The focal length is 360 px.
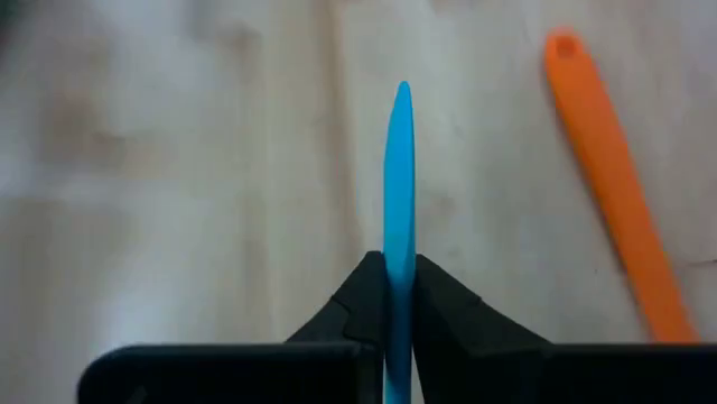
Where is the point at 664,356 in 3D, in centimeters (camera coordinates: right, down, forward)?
(3.0, 1.5, 3.5)

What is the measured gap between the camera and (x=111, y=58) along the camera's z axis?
219mm

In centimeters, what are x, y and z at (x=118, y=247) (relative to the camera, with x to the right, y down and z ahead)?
(-12.6, 2.2, 18.6)

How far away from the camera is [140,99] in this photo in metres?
0.21

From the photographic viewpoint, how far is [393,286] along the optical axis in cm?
9.2

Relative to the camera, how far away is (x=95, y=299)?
182 mm

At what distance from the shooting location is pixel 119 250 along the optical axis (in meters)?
0.18

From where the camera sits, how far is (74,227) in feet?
0.64

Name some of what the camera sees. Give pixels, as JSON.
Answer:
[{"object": "slim blue utensil", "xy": [400, 202]}]

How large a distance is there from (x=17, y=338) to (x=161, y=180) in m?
0.11

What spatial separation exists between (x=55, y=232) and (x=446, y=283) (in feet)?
0.71

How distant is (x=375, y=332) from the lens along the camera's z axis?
62mm

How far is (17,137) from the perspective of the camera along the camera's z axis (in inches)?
8.64

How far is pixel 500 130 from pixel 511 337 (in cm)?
11.5

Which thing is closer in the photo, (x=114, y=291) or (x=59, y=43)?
(x=114, y=291)

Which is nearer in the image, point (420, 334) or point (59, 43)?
point (420, 334)

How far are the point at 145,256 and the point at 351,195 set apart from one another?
0.11 metres

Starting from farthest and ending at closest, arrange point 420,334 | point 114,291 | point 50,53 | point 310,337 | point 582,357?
point 50,53 > point 114,291 > point 420,334 > point 310,337 > point 582,357
